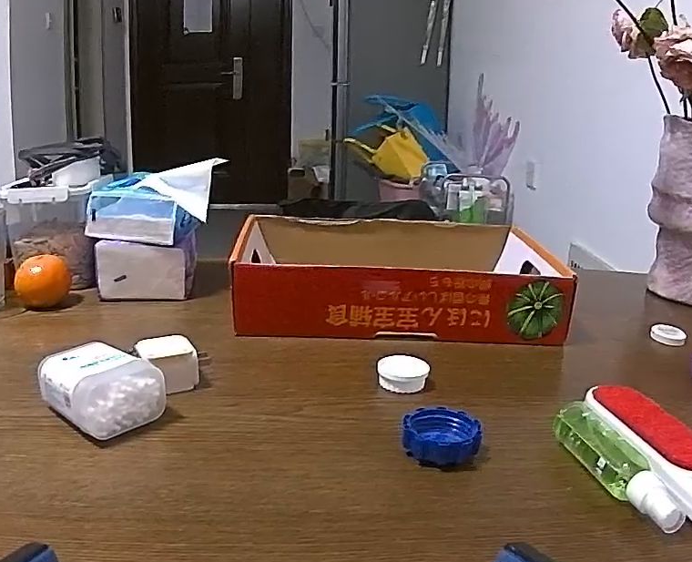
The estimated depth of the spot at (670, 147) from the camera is 0.80 meters.
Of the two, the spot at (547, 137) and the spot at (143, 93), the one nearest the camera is the spot at (547, 137).
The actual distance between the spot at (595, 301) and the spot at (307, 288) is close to 0.39 meters.
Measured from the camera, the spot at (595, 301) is 0.80 meters away.
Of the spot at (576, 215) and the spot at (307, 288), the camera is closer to the spot at (307, 288).
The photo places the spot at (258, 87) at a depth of 4.85 meters.
